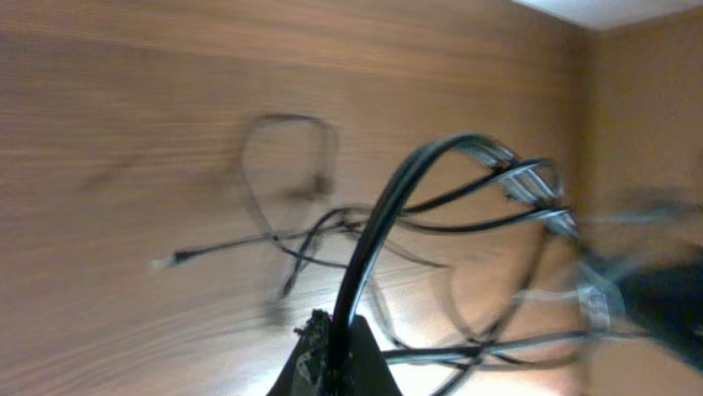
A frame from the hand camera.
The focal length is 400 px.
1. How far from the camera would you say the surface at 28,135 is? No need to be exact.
11 inches.
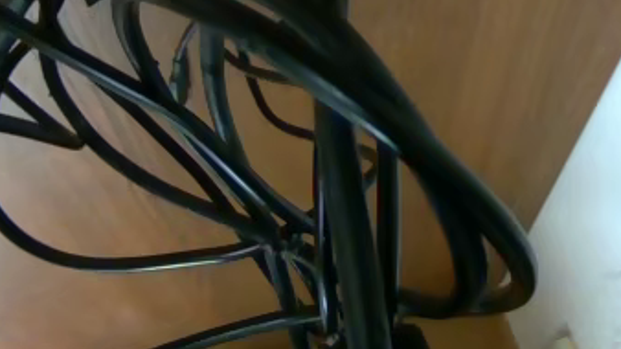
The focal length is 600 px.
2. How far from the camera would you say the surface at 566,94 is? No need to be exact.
20 inches.
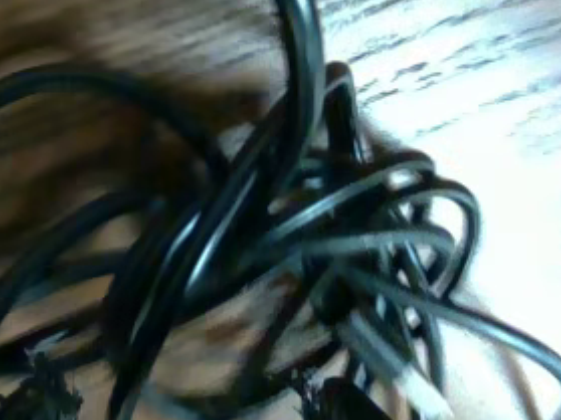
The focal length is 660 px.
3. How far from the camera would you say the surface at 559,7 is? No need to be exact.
5 inches.
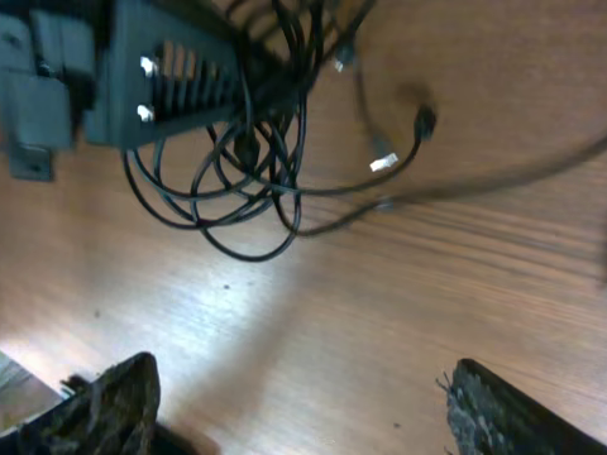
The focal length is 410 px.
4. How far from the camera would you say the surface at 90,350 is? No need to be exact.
23 inches.
